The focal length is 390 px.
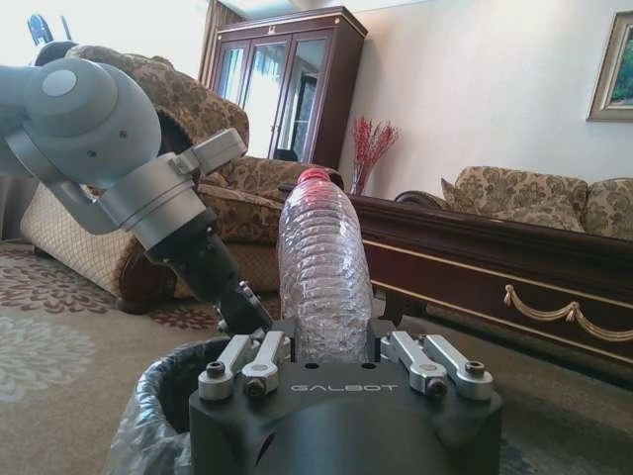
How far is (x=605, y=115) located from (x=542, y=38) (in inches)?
26.95

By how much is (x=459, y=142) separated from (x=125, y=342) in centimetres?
265.3

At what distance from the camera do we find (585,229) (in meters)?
2.12

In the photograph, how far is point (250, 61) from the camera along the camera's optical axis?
3.65 metres

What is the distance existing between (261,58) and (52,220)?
271.4cm

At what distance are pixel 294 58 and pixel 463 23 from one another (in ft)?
4.53

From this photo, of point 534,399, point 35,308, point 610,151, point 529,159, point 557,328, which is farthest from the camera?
point 529,159

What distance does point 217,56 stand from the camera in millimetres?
3945

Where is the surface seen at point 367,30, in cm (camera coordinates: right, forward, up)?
(48.6, 340.1, 185.2)

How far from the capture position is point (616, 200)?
6.895 ft

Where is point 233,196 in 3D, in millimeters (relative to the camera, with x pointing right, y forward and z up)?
(-290, 1439, 162)

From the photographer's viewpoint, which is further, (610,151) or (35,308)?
(610,151)

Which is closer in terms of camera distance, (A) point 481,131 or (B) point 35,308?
(B) point 35,308

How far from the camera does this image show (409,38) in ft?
10.38

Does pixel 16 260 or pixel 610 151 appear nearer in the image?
pixel 16 260

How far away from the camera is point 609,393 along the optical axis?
4.791ft

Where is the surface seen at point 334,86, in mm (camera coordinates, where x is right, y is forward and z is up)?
(187, 3224, 1279)

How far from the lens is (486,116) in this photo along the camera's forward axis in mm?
2791

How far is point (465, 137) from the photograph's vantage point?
2872 millimetres

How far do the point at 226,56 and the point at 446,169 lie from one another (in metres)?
2.52

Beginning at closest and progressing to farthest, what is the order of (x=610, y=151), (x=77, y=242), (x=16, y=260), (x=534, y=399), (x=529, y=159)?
(x=534, y=399) < (x=77, y=242) < (x=16, y=260) < (x=610, y=151) < (x=529, y=159)

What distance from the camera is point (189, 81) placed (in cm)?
193.7

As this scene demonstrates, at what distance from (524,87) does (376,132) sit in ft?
3.60
